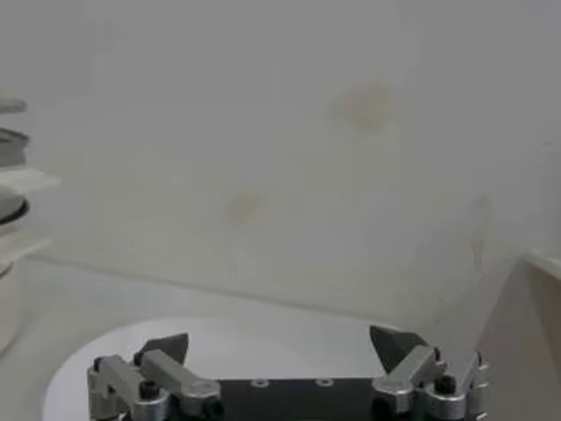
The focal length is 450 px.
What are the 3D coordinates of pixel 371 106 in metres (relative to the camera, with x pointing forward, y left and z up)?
(0.674, -0.132, 0.151)

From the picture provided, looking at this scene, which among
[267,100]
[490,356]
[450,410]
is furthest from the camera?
[490,356]

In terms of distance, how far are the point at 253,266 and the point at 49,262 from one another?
0.336 m

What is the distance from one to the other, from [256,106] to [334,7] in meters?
0.175

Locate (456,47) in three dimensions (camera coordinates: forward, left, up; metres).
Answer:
(0.659, -0.250, 0.231)

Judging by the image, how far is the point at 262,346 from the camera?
553 mm

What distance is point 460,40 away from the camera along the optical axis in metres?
0.658

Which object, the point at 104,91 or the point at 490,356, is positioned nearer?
the point at 104,91

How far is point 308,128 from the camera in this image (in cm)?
68.0

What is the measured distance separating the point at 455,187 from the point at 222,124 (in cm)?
36.6

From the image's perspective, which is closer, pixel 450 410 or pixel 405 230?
pixel 450 410

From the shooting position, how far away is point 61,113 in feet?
2.251

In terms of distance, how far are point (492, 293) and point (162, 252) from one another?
1.756 feet

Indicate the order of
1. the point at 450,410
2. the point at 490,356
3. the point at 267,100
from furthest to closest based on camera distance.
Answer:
the point at 490,356, the point at 267,100, the point at 450,410

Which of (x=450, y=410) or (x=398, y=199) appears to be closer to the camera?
(x=450, y=410)

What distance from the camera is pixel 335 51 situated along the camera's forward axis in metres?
0.659

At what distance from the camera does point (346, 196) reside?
2.294ft

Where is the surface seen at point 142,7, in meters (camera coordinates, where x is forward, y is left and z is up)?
(0.651, 0.200, 0.291)

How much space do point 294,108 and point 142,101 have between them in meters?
0.229

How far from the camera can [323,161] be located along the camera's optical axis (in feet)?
2.263

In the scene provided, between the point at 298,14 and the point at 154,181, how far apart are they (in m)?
0.325

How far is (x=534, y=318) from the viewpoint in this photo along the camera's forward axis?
28.95 inches

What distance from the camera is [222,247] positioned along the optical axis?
0.714 metres
